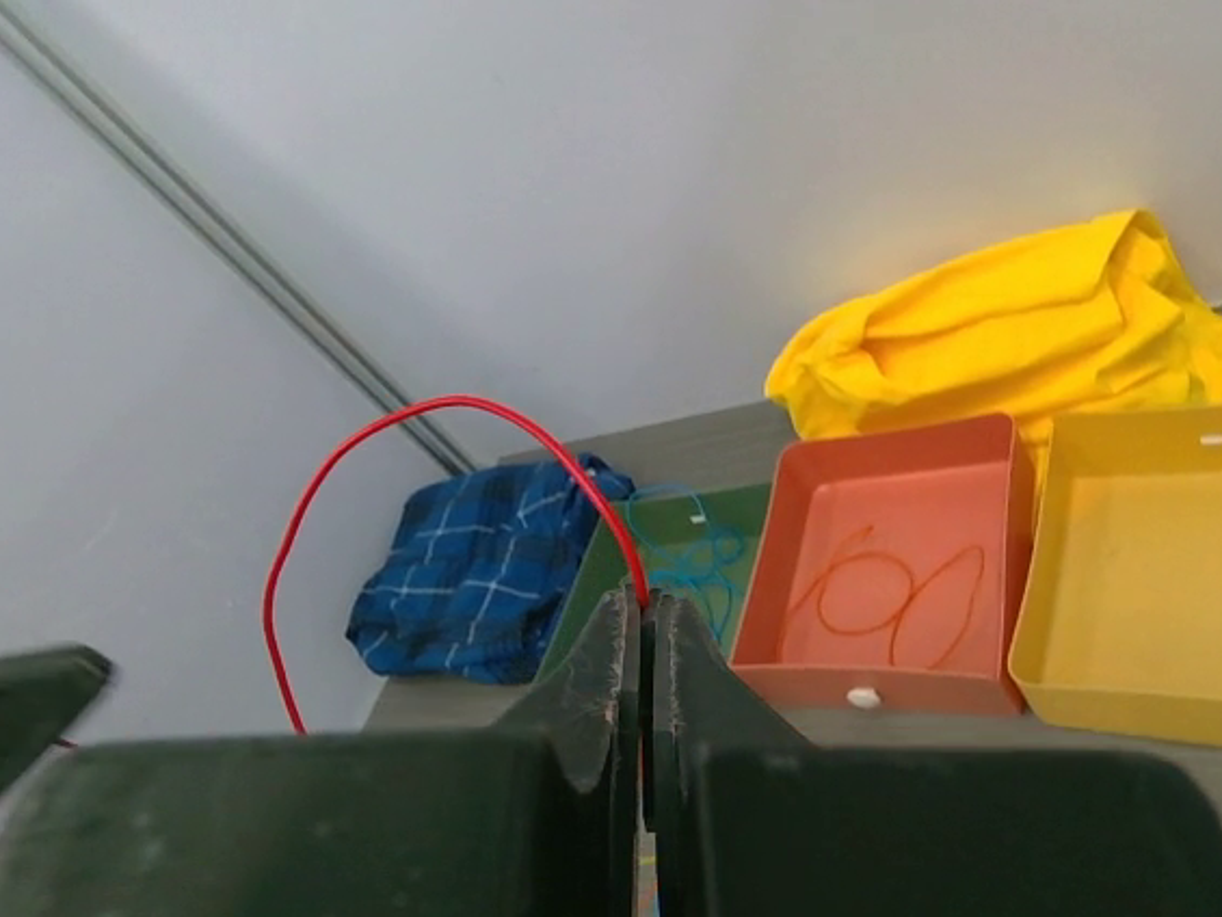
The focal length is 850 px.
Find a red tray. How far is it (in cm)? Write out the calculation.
Pixel: (890, 578)
Opposite edges: (760, 554), (1026, 566)
Size in the image = sqrt((1026 - 760)^2 + (566 - 554)^2) = 266 px
Actual size: about 18.9 cm
Depth = focal length * actual size / size in the image = 850 * 18.9 / 266 = 60.4 cm
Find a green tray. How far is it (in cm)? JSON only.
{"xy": [736, 509], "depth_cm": 71.6}
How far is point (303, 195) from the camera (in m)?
0.807
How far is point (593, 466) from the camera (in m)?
0.856
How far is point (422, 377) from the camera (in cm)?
98.8
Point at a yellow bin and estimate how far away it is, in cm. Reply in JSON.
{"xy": [1192, 604], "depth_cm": 50.7}
